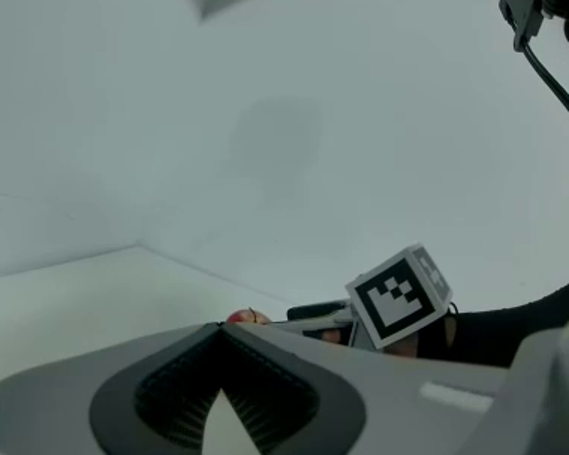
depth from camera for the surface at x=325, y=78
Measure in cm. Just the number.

60.1

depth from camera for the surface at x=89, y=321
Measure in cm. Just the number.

24.3

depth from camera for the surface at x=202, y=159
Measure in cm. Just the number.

61.3

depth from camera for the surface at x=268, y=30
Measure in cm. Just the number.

58.8

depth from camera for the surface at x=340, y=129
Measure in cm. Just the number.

61.2

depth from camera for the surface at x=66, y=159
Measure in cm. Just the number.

28.7

